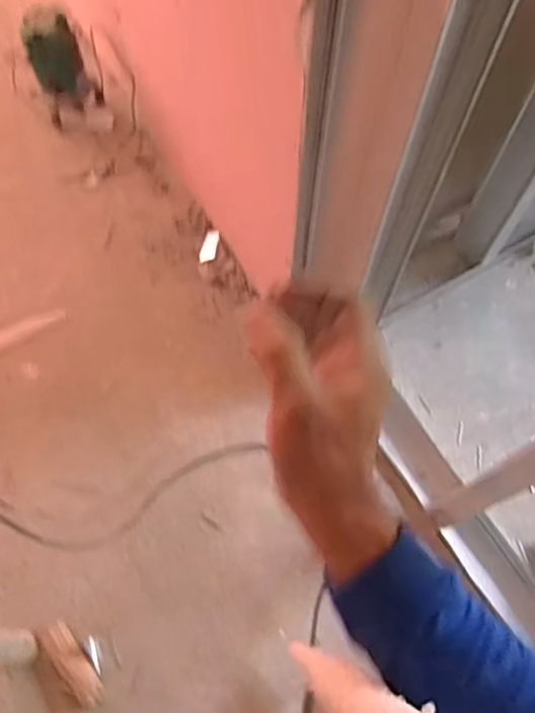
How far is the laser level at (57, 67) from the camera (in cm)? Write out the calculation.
Endpoints: (37, 6), (81, 114)
Physical span ≈ 20.8 cm
Apparent span = √((81 - 37)² + (114 - 6)²) = 117 px
Focal length ≈ 600 px
Distance = focal length · physical span / apparent span = 600 · 20.8 / 117 = 106.7 cm
